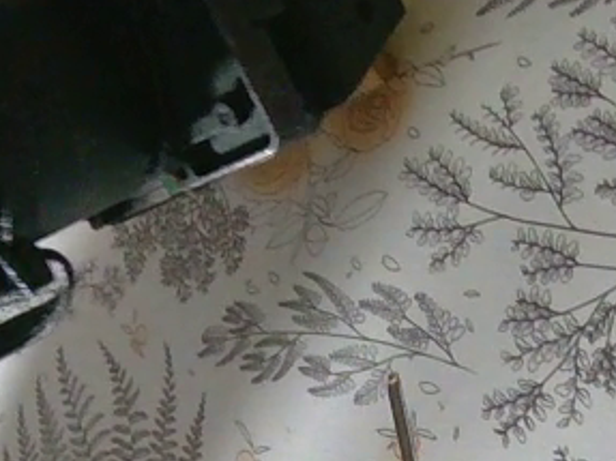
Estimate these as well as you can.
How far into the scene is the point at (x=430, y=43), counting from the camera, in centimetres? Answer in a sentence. From the lens, the point at (x=430, y=43) is about 23.6 cm away.
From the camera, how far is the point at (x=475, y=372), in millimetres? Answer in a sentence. The point at (x=475, y=372) has a depth from the camera of 206 mm.
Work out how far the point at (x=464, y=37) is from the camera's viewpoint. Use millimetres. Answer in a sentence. Seen from the camera, the point at (x=464, y=37) lies at a depth of 228 mm.
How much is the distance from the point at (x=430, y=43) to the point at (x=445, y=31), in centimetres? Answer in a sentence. The distance separating the point at (x=430, y=43) and the point at (x=445, y=31) is roughly 0.6 cm.
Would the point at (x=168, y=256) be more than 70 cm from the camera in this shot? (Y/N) N
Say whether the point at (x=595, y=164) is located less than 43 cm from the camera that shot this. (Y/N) Y
